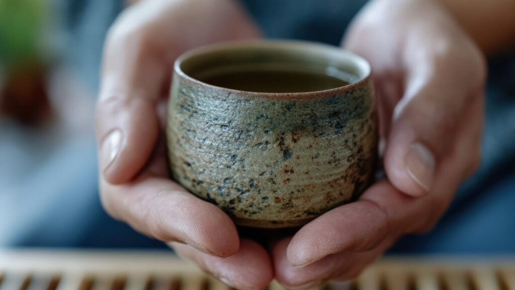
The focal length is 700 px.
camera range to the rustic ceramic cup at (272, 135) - 25.1 centimetres
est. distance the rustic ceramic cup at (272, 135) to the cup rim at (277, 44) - 7.4 centimetres
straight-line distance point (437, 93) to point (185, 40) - 14.1 centimetres
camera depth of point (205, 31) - 39.8 centimetres
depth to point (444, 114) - 31.1 centimetres
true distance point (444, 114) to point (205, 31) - 15.1 centimetres
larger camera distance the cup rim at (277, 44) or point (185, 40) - point (185, 40)
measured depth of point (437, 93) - 31.3 centimetres
